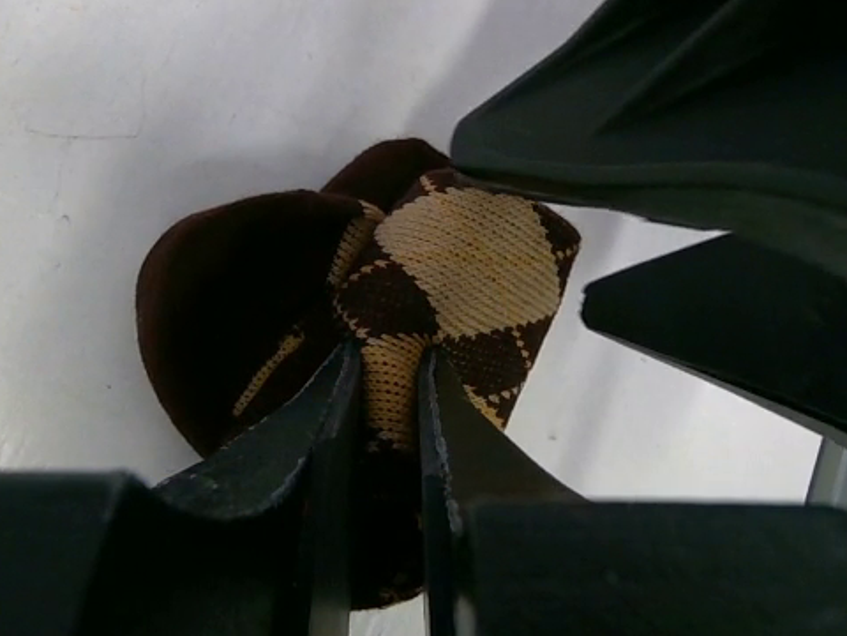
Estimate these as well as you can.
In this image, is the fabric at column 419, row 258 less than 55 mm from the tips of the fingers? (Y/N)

Y.

